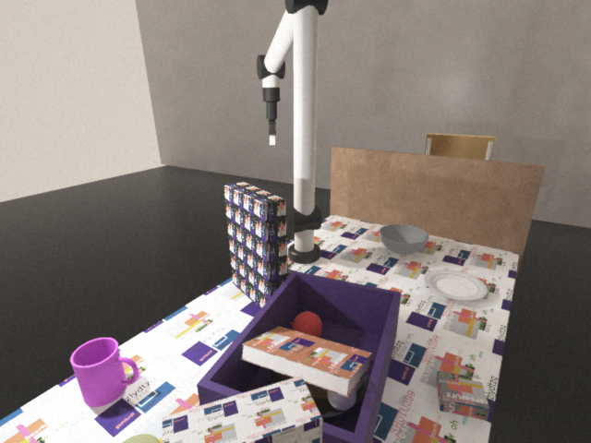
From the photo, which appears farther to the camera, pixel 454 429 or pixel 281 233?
pixel 281 233

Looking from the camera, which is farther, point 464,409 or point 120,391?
point 120,391

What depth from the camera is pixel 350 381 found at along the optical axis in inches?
20.85

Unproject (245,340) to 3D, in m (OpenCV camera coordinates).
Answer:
(-0.093, 0.219, 0.640)

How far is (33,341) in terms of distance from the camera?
173.9 cm

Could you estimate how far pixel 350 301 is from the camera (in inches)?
31.91

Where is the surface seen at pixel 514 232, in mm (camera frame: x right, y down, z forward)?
(744, 36, 1176)

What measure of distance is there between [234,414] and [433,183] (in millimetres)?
1126

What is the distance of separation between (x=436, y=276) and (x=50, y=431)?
97.3 centimetres

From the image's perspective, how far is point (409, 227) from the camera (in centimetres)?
127.1

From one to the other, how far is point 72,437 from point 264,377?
0.338 m

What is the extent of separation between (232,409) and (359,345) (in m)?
0.459

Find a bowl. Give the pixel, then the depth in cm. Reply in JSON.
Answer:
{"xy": [403, 236], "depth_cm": 127.7}

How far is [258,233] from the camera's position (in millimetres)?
826

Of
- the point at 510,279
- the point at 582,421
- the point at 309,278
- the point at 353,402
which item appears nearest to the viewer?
the point at 353,402

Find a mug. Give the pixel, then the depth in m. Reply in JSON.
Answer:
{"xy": [103, 375], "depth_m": 0.627}

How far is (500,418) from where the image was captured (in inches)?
51.28

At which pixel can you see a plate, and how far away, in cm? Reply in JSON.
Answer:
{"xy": [455, 284], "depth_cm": 100.5}

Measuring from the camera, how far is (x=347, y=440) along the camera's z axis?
45.0 cm

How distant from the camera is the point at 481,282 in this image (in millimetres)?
992

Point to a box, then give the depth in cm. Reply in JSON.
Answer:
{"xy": [462, 395], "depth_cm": 62.3}
